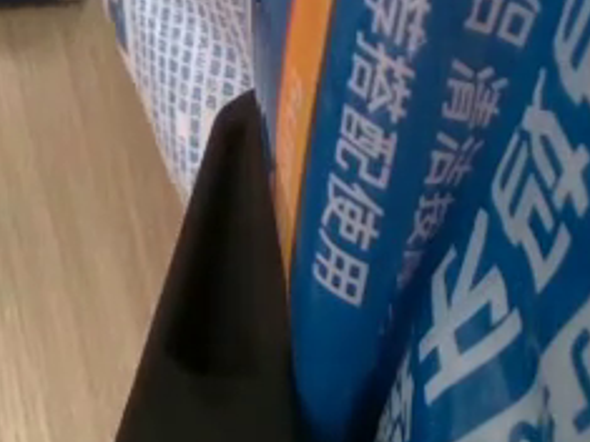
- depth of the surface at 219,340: 3.2 inches.
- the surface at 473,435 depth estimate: 2.7 inches.
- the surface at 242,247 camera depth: 3.6 inches.
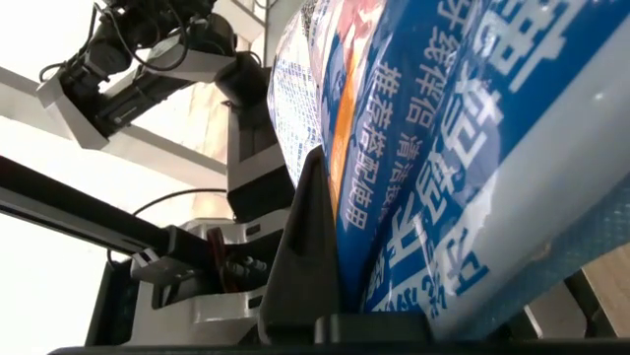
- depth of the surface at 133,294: 18.8 inches.
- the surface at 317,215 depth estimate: 3.4 inches.
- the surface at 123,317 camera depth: 18.0 inches.
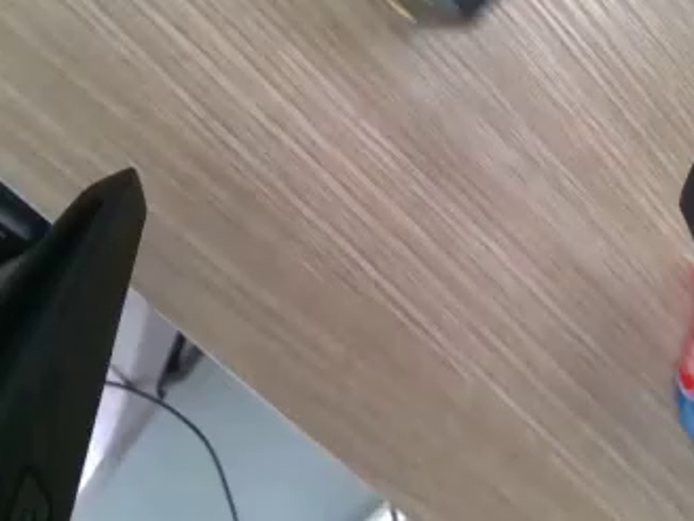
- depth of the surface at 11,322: 3.4 inches.
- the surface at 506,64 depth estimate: 9.2 inches.
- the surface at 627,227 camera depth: 9.9 inches.
